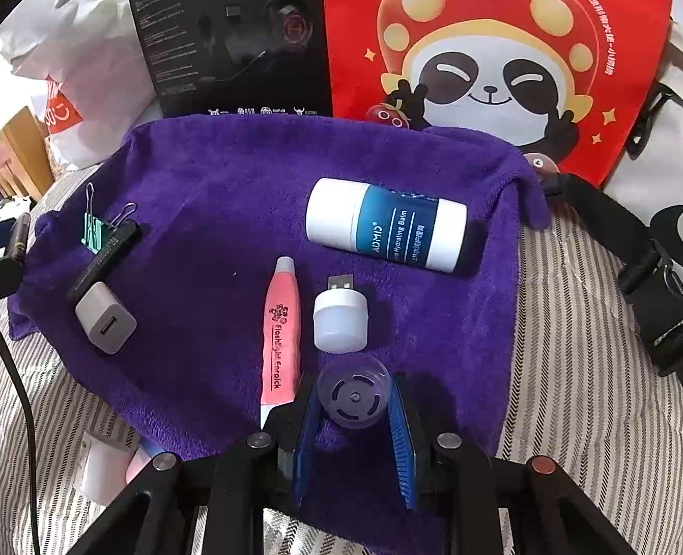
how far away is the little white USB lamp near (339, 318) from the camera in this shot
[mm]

123

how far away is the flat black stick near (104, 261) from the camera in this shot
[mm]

170

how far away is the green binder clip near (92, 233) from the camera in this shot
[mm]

184

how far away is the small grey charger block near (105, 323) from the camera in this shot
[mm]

129

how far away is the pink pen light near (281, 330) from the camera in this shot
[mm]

131

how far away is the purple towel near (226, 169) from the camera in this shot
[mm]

223

